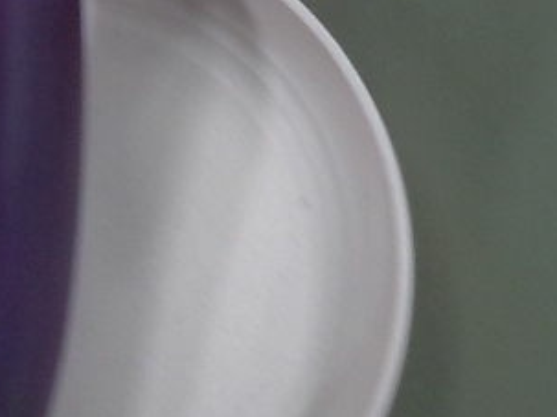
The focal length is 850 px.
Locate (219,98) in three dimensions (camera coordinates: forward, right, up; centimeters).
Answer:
(24.2, -1.6, 3.1)

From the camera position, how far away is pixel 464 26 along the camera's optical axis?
24.3 cm

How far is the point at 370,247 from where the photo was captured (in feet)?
0.76

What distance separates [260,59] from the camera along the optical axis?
0.24m

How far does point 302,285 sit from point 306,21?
0.238 feet

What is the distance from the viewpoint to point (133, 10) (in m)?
0.24

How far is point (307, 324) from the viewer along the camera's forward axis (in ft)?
0.78

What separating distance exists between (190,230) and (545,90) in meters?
0.11

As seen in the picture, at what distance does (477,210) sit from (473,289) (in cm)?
2.2

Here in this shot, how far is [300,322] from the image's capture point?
0.782 feet

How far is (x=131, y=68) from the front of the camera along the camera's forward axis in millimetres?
244

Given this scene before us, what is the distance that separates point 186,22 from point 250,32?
19 mm

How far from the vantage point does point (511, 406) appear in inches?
9.42

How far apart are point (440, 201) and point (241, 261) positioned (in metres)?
0.06

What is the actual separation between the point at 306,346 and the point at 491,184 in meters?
0.07

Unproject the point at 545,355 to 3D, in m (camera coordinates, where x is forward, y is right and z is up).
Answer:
(0.239, 0.075, -0.042)

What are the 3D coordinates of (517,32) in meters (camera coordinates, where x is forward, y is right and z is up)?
(0.242, 0.070, 0.052)

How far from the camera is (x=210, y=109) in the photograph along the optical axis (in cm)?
24.2
